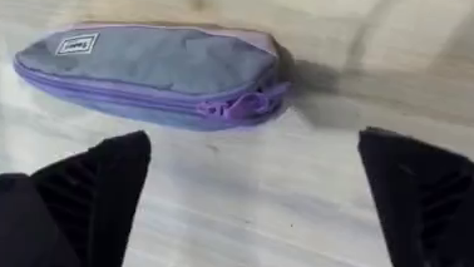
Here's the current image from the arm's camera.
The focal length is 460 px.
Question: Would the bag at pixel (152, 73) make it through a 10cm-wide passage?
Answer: Yes

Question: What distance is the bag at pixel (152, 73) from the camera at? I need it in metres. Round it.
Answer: 0.33m

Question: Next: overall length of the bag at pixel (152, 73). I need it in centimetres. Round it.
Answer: 22cm

